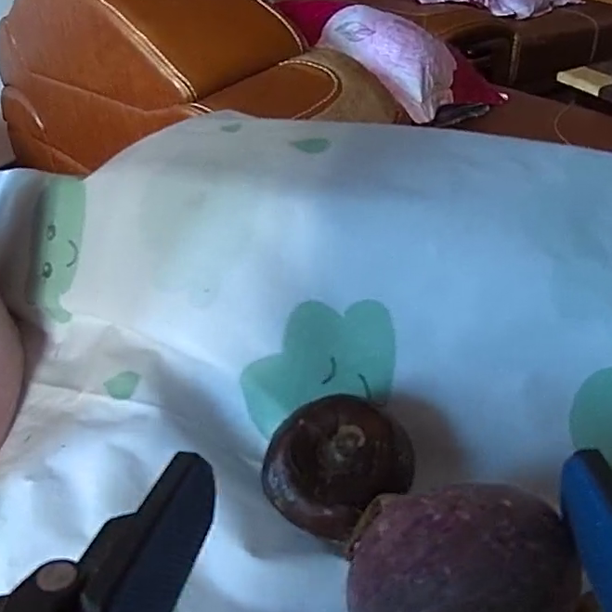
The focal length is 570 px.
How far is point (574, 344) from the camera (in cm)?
15.6
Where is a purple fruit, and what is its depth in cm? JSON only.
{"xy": [464, 580], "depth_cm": 9.7}
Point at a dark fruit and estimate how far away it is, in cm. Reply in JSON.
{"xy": [335, 455], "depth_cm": 14.0}
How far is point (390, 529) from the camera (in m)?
0.11
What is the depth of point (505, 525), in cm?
10.4
